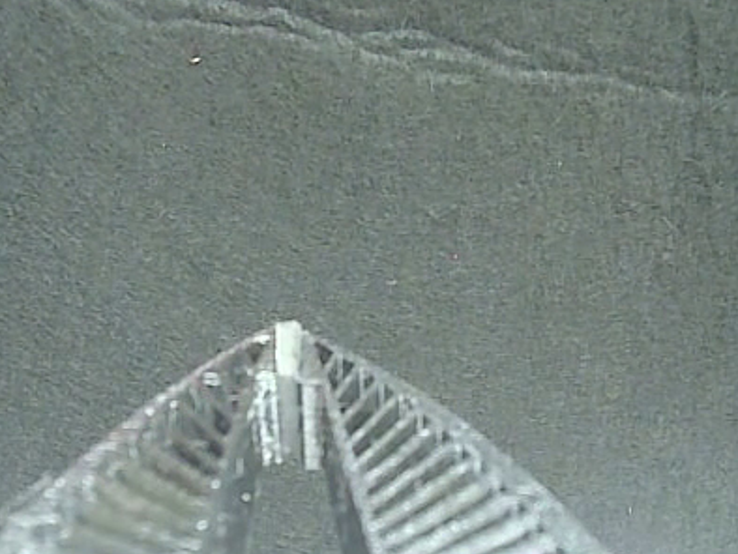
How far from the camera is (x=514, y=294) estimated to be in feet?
0.932

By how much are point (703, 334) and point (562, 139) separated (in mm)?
78

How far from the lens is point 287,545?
30.3 centimetres

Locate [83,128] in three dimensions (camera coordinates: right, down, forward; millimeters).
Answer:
(-99, -52, 295)

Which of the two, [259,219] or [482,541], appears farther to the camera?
[259,219]

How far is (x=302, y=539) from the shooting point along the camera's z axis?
11.87 inches

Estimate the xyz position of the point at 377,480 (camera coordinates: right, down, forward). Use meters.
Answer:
(0.001, 0.024, 0.102)

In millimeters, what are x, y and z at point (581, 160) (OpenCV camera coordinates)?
(70, -38, 277)

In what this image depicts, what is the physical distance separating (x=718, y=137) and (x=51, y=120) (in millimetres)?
224

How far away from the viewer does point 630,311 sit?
0.280 meters

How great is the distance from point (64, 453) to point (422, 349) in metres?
0.133

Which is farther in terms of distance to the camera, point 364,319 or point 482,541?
point 364,319

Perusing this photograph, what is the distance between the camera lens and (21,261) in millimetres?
301

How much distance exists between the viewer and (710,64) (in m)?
0.267

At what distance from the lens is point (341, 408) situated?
4.61 inches

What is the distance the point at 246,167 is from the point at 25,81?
3.29 inches

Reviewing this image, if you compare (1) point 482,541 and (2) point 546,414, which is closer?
(1) point 482,541

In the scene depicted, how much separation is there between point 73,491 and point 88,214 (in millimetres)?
216

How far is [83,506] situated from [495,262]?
205 millimetres

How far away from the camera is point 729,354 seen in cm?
27.6

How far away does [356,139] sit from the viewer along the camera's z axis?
0.935ft
